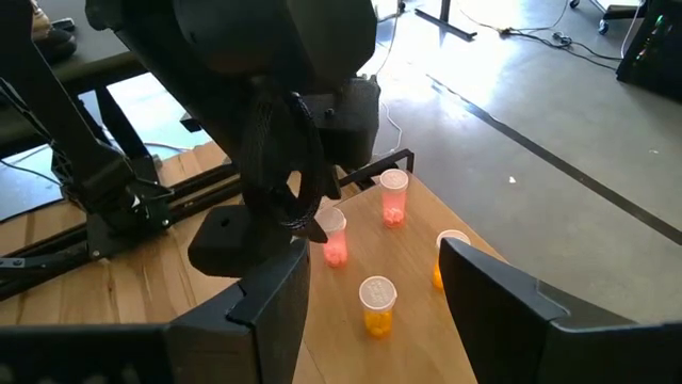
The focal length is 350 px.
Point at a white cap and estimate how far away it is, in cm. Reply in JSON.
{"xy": [377, 288], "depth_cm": 25.2}
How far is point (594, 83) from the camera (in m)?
2.181
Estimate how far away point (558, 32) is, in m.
2.613
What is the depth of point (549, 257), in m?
1.396
